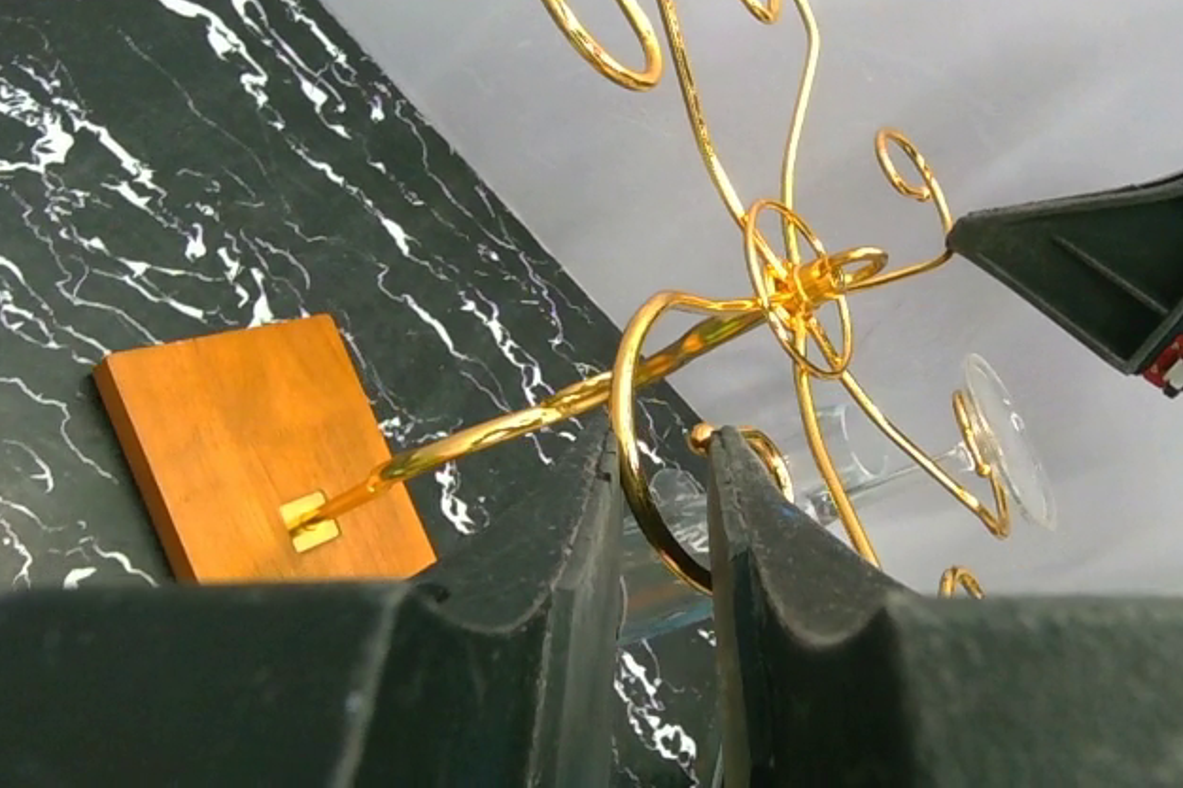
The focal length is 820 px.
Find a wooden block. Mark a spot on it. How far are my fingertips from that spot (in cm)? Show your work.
Where the fingertips would meet: at (663, 439), depth ≈ 14.9 cm
Wooden block: at (239, 405), depth ≈ 40.8 cm
Forward = object depth - fingertip depth = 40.8 - 14.9 = 25.9 cm
Right of the fingertips ≈ -21.7 cm
Down from the fingertips ≈ 1.4 cm
Total distance = √(forward² + right² + down²) = √(25.9² + (-21.7)² + 1.4²) = 33.8 cm
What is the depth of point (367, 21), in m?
0.596
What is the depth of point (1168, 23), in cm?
47.3
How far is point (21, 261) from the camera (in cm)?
37.7
